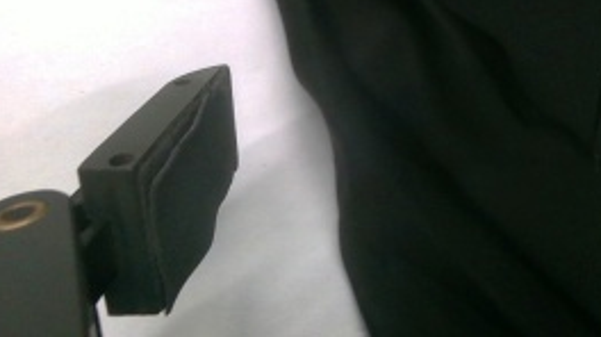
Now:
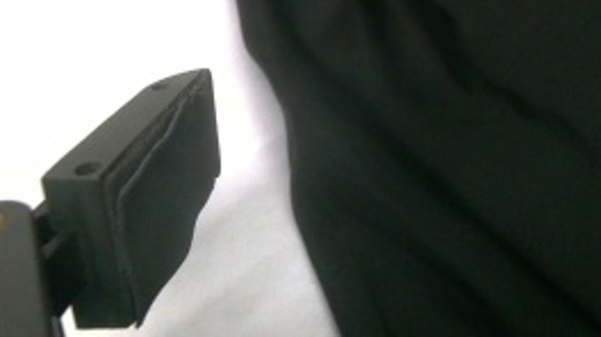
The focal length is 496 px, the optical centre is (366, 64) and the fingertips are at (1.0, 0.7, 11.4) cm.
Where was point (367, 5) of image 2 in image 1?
[418, 26]
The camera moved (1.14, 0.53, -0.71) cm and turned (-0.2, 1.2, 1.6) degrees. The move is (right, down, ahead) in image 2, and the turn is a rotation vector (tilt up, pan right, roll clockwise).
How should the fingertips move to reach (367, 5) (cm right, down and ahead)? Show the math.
Match in image 1: (418, 26)
Lens distortion: small
Corrected for the turn = (418, 26) rotated by (0.2, -1.2, -1.6) degrees = (406, 23)
Shift in x = 406 − 367 = 39 px
Pixels from centre = 406 − 366 = 40 px
Depth = (focal length × move right − pixels from centre × move ahead) / shift = (496 × 1.14 − 40 × (-0.71)) / 39 = (565.44 − (-28.4)) / 39 = 593.84 / 39 = 15.2 cm
Right of the camera = (x − centre x) × depth / focal length = (367 − 366) × 15.2 / 496 = 0.0 cm
Down from the camera = (y − centre y) × depth / focal length = (5 − 64) × 15.2 / 496 = -1.8 cm
From the fingertips = (right, down, depth) − fingertips = (0.0, -1.8, 15.2) − (1.0, 0.7, 11.4) = (-1.0, -2.5, 3.8) cm
Between the fingers? no
